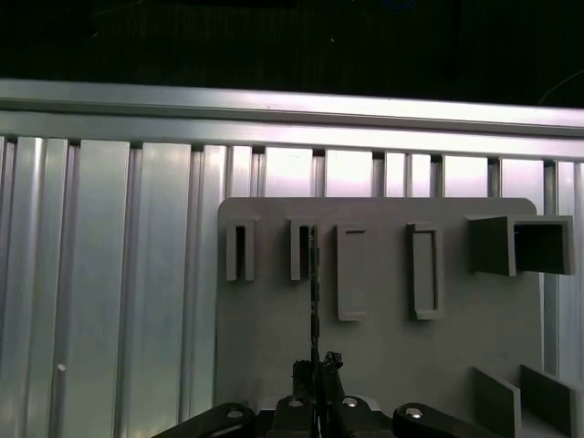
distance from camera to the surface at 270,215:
8.9 inches
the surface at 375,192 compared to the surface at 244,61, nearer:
the surface at 375,192
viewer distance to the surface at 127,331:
8.9 inches
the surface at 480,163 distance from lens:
9.5 inches
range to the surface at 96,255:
8.9 inches
